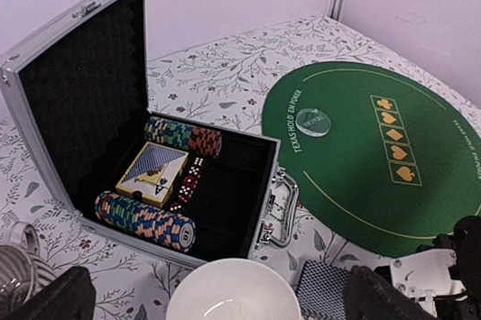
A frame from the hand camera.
Work out how far left or right the case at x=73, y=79 is from the claw. (Unit: centimetres) -> It's 13.9 centimeters left.
Looking at the image, does the white bowl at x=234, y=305 sit to the right of the end effector? Return a boolean. -> True
